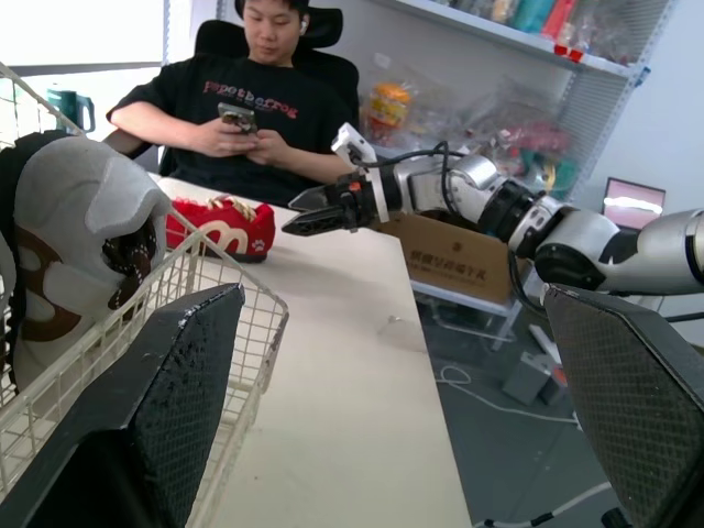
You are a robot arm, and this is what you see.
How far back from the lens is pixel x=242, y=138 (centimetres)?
About 94.8 centimetres
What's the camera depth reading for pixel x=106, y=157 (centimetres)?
About 18.4 centimetres
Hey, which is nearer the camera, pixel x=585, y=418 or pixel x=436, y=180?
Pixel x=585, y=418
